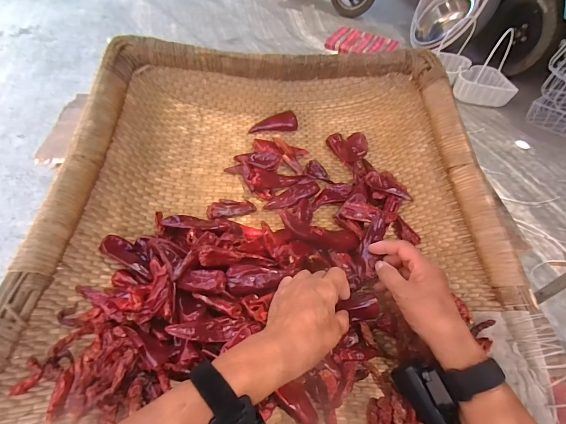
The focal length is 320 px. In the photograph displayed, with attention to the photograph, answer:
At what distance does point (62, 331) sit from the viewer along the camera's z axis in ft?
1.173

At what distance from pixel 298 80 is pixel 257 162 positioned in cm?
17.9

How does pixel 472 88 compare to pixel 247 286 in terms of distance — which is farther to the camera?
pixel 472 88

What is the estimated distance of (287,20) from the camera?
2.296m

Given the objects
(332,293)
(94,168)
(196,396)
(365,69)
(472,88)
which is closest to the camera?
(196,396)

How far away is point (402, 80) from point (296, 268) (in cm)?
41.6

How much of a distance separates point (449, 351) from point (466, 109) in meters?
1.842

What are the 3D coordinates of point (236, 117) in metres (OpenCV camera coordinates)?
(-0.089, -0.181, 0.612)

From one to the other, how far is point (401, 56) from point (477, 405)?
0.515 meters

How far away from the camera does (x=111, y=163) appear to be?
0.470m

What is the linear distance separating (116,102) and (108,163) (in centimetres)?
9.8

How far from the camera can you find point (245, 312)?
1.222ft

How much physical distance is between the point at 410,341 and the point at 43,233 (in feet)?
1.509

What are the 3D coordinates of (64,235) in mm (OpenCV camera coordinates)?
(-267, 29, 390)

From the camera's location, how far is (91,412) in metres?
0.313

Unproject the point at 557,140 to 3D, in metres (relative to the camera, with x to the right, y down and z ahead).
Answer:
(1.426, -0.373, 1.650)

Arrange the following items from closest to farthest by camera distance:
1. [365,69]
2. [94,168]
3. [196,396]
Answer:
[196,396], [94,168], [365,69]

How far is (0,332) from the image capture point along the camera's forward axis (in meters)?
0.318

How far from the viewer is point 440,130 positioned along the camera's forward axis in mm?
505

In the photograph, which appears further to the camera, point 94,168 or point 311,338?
point 94,168

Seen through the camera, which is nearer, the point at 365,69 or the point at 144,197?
the point at 144,197

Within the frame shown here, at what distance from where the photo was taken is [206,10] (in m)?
2.313

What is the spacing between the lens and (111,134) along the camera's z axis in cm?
47.2
